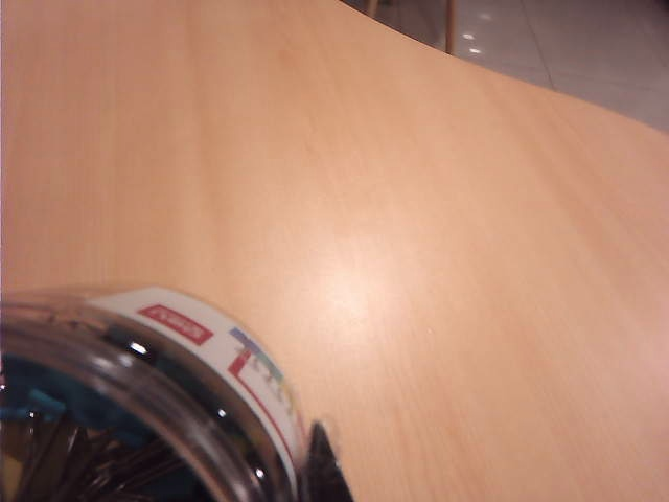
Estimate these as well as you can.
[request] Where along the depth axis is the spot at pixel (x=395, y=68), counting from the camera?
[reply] 42.4 cm
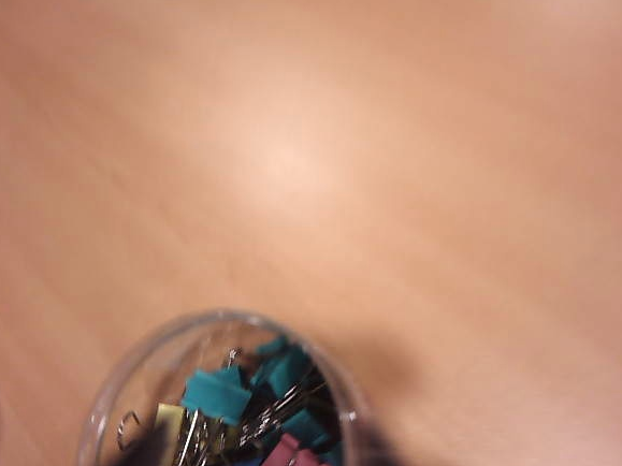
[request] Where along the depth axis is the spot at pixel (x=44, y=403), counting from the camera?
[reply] 26.2 cm
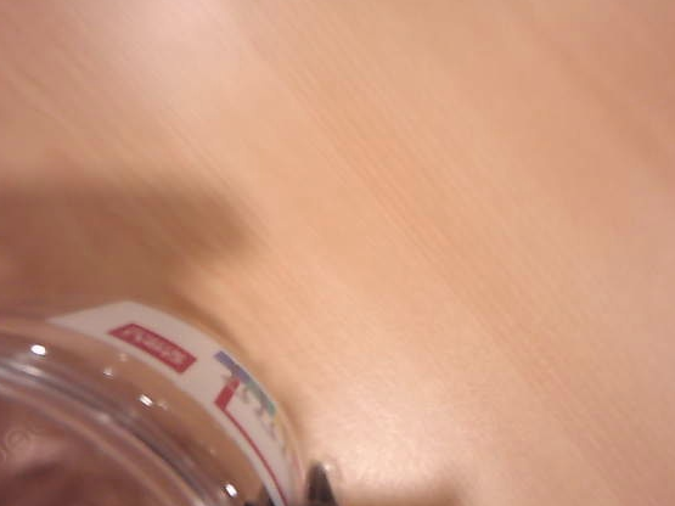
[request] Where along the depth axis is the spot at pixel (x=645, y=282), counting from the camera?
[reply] 20.0 cm
